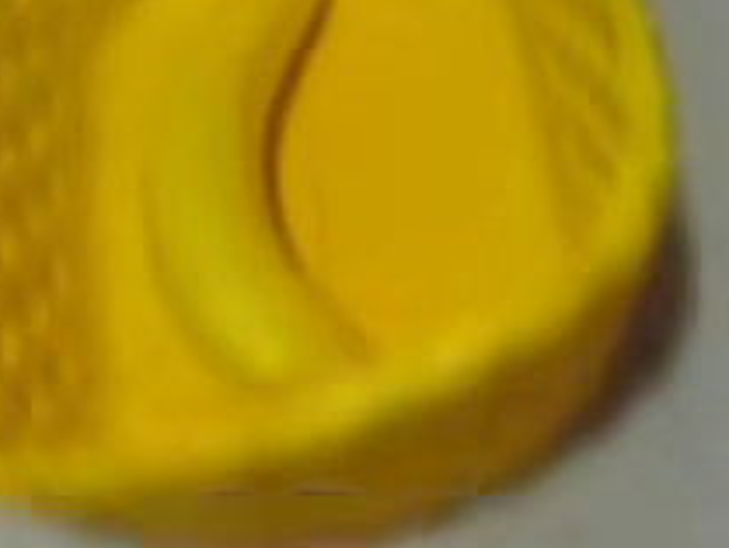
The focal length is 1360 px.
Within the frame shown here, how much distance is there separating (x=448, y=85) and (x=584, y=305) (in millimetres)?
166

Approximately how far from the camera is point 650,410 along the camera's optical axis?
32.4 cm

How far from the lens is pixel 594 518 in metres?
0.315

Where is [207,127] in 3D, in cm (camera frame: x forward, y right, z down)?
(39.0, -4.5, -4.3)

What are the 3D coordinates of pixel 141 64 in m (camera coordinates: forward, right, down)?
(0.405, -0.067, -0.064)

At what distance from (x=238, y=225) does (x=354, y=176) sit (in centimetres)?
3.4

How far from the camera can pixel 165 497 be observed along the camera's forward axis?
24.4cm

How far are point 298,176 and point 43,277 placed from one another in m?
0.076

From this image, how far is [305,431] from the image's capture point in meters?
0.224

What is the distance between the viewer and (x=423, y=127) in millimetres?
377

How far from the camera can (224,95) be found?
0.394m

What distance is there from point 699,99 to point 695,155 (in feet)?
0.059

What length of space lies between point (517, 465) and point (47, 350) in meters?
0.124

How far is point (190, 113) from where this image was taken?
39.4 cm

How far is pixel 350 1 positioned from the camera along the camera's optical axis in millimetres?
403

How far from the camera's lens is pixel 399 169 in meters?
0.372

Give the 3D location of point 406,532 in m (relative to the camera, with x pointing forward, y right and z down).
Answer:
(0.323, 0.010, 0.062)

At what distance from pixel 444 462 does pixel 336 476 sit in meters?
0.032
